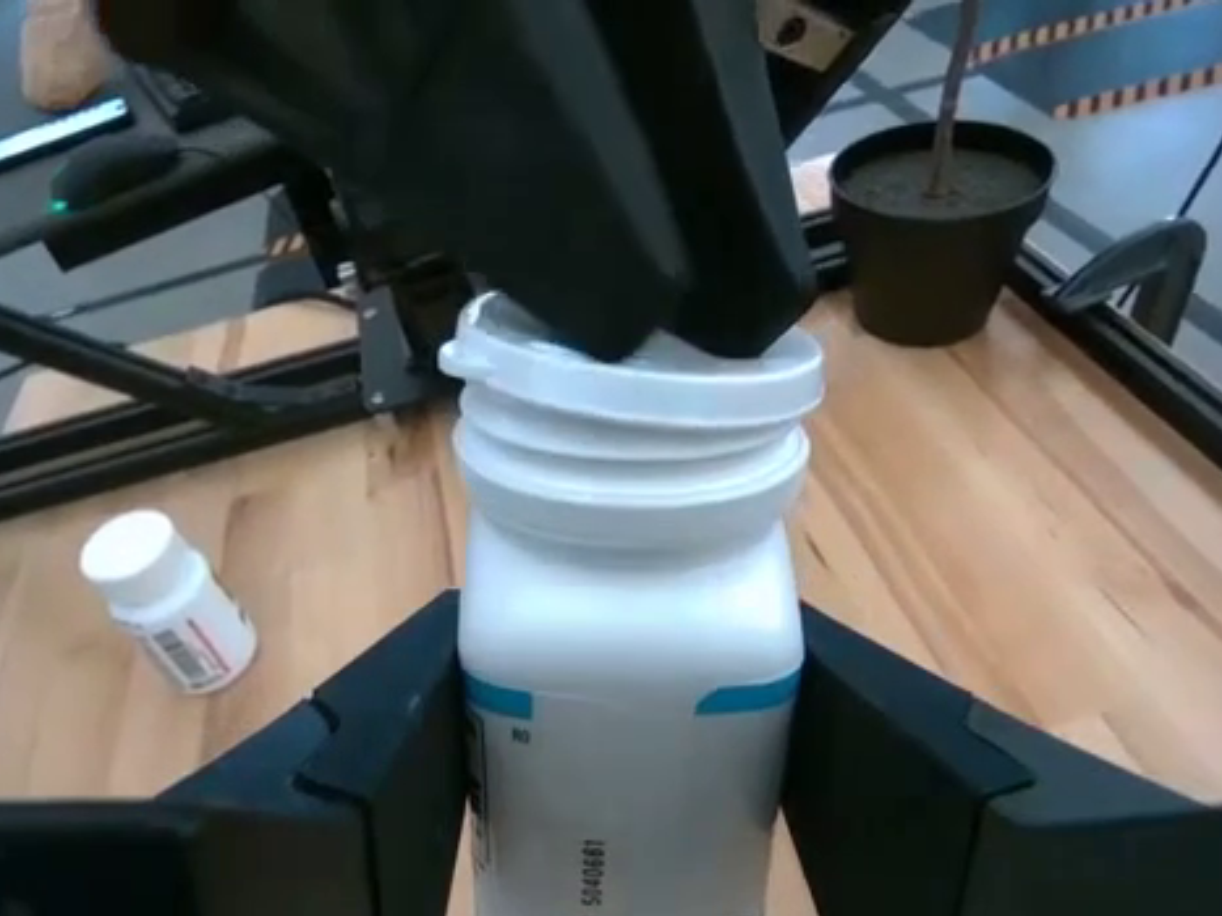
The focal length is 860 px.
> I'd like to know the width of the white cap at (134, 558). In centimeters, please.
About 4.6 centimetres across.
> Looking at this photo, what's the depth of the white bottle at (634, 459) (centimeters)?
It's roughly 7.6 centimetres from the lens.
